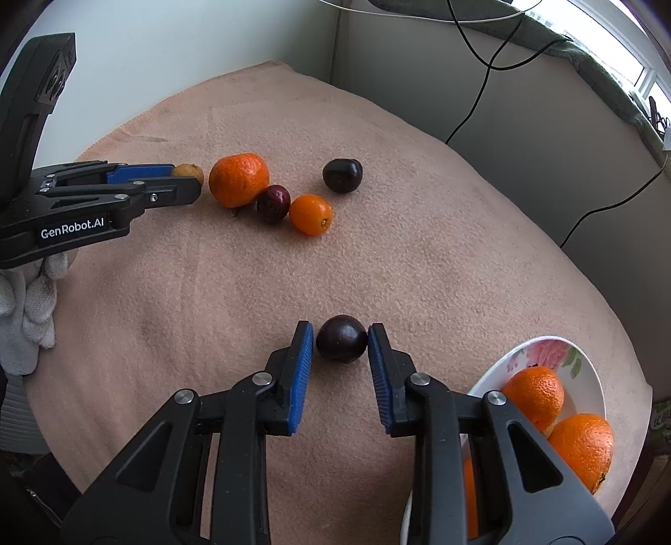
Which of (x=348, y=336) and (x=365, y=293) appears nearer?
(x=348, y=336)

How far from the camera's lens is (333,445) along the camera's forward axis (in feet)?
0.348

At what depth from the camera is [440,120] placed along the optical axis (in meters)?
0.325

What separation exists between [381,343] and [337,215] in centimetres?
9.7

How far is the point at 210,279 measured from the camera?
141 millimetres

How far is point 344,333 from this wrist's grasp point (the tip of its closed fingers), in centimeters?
1.3

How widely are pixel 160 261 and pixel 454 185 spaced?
0.772 feet

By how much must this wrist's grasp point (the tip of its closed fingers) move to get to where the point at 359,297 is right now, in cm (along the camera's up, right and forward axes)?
(1.8, 1.2, 1.8)

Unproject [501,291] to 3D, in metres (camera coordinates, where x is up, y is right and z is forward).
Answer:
(-0.020, 0.119, 0.159)

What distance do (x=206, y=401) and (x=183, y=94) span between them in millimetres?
340

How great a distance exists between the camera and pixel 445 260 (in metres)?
0.166

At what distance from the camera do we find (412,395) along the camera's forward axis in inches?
2.91

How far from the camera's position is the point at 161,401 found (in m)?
0.101

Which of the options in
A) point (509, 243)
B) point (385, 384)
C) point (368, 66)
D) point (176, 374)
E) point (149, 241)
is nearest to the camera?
point (385, 384)

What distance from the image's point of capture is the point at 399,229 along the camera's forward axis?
0.566ft

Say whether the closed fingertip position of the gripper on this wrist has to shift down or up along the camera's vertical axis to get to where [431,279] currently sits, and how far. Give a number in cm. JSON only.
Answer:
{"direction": "up", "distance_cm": 2.7}

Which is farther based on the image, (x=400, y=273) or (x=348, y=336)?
(x=400, y=273)

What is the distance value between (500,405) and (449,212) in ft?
0.513

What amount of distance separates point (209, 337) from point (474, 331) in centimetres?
15.8

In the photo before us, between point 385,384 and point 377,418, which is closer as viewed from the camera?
point 385,384

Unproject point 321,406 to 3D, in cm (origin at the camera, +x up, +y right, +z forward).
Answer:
(-7.2, -0.8, 11.6)

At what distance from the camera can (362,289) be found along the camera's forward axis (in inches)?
5.88

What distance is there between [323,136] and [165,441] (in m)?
0.235

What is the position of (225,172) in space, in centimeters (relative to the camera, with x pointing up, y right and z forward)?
(5.8, -7.0, 14.4)

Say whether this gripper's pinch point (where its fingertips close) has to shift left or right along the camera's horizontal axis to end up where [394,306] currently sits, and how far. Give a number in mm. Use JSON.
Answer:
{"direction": "right", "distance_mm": 32}

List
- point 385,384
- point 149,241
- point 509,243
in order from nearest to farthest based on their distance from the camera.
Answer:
point 385,384 < point 149,241 < point 509,243

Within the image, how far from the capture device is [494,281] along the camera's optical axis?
162mm
